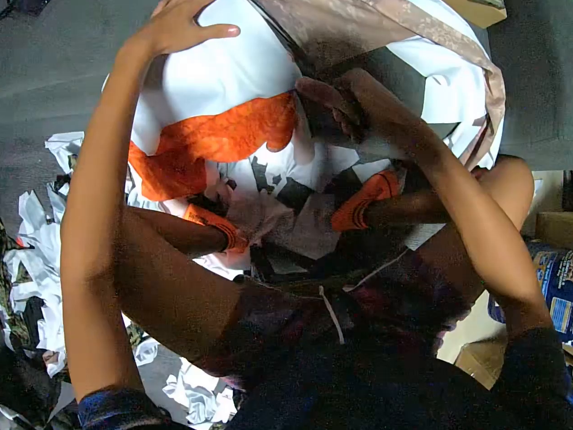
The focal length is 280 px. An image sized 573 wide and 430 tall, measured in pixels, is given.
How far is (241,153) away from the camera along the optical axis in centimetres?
60.9

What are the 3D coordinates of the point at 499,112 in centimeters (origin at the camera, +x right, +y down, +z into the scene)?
(31.6, -16.0, 30.6)

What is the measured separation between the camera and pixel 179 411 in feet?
2.579

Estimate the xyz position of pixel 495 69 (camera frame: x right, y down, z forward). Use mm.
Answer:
(302, -219, 280)

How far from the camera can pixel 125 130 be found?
0.240m

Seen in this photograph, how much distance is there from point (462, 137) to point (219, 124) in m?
0.388

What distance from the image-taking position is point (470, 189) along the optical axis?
0.790ft

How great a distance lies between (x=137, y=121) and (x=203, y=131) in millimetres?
129

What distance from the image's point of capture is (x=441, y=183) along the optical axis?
0.854 ft

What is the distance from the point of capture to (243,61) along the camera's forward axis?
1.006ft

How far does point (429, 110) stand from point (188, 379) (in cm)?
93.3

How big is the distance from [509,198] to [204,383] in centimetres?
94.4

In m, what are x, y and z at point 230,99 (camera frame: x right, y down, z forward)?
(-0.075, -0.152, 0.341)

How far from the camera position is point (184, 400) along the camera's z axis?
728 millimetres

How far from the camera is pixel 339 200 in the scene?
2.390 feet

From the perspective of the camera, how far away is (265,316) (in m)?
0.381
